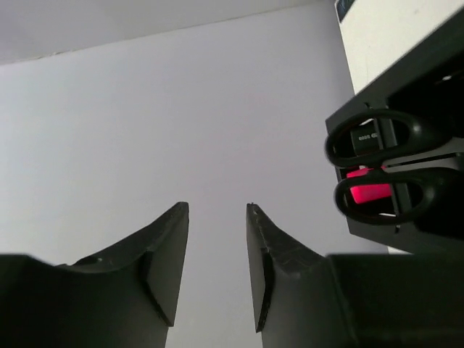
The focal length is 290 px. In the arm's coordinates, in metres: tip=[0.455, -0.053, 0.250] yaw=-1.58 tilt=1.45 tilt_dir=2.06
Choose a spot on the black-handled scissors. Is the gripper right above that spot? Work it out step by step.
Black-handled scissors: at (428, 141)
Where the gripper would land: (424, 179)
Gap right in the picture ≈ -0.018 m
Gap up in the picture ≈ 0.009 m
Picture right, in the arm's axes = (cos(yaw), sin(yaw)) = (cos(-1.58), sin(-1.58)) = (-0.009, -1.000)
Picture up, in the arm's axes = (-sin(yaw), cos(yaw)) = (1.000, -0.009)
Move = gap right · picture right + gap up · picture up = -0.018 · (-0.009, -1.000) + 0.009 · (1.000, -0.009) = (0.009, 0.018) m
Goal = tip + move = (0.455, -0.053) + (0.009, 0.018) = (0.464, -0.035) m
Distance to move = √(0.009² + 0.018²) = 0.02012 m
Lined up (within 0.02 m)? 0.02012 ≥ 0.02, so no
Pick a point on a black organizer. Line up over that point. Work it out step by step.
Black organizer: at (423, 86)
Where the gripper would land: (424, 179)
Gap right in the picture ≈ -0.043 m
Gap up in the picture ≈ 0.020 m
Picture right, in the arm's axes = (cos(yaw), sin(yaw)) = (cos(-1.58), sin(-1.58)) = (-0.009, -1.000)
Picture up, in the arm's axes = (-sin(yaw), cos(yaw)) = (1.000, -0.009)
Move = gap right · picture right + gap up · picture up = -0.043 · (-0.009, -1.000) + 0.020 · (1.000, -0.009) = (0.020, 0.043) m
Goal = tip + move = (0.455, -0.053) + (0.020, 0.043) = (0.475, -0.010) m
Distance to move = √(0.020² + 0.043²) = 0.047 m
Lined up to begin with (within 0.02 m)? 0.047 ≥ 0.02, so no
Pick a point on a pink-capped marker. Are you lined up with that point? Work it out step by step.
Pink-capped marker: at (363, 193)
Where the gripper would land: (424, 179)
Gap right in the picture ≈ -0.001 m
Gap up in the picture ≈ -0.075 m
Picture right, in the arm's axes = (cos(yaw), sin(yaw)) = (cos(-1.58), sin(-1.58)) = (-0.009, -1.000)
Picture up, in the arm's axes = (-sin(yaw), cos(yaw)) = (1.000, -0.009)
Move = gap right · picture right + gap up · picture up = -0.001 · (-0.009, -1.000) + (-0.075) · (1.000, -0.009) = (-0.075, 0.002) m
Goal = tip + move = (0.455, -0.053) + (-0.075, 0.002) = (0.380, -0.051) m
Distance to move = √((-0.075)² + 0.002²) = 0.075 m
Lined up (within 0.02 m)? 0.075 ≥ 0.02, so no
